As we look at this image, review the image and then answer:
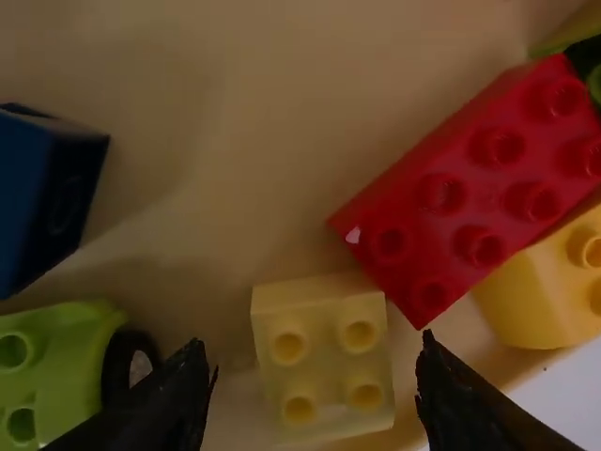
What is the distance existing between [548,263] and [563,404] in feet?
0.22

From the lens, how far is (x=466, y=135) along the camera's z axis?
82 millimetres

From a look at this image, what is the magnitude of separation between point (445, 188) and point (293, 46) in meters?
0.05

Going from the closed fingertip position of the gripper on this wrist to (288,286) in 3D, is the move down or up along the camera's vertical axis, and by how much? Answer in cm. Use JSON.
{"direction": "up", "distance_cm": 1.9}

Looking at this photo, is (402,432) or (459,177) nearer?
(459,177)

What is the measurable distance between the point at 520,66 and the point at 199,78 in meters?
0.08

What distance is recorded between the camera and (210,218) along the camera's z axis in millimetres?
100

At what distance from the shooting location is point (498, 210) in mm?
85

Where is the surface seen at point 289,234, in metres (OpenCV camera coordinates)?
(-0.005, 0.001, 0.102)

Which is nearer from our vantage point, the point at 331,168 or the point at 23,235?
the point at 23,235

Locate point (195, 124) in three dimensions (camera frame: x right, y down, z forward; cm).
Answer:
(-2.9, -2.7, 9.5)

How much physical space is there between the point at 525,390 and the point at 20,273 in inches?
5.63

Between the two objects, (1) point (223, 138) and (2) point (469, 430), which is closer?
(2) point (469, 430)

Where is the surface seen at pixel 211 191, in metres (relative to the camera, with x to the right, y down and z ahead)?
(-0.026, -0.010, 0.098)

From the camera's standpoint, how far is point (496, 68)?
100mm

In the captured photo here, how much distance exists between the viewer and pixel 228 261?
102 millimetres

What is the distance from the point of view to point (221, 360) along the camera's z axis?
4.23 inches

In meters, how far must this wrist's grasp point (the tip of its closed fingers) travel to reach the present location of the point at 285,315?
0.02

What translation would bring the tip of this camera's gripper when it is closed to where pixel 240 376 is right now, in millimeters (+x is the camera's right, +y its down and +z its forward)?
(-21, 9, 14)

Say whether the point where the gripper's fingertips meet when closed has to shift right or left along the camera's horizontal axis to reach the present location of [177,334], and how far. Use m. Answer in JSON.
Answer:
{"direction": "left", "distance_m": 0.038}

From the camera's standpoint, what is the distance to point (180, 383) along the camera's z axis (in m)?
0.08

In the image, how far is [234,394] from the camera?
0.11 meters

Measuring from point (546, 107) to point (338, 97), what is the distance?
49 millimetres

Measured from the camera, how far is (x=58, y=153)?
0.224 feet

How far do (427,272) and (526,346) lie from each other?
45mm
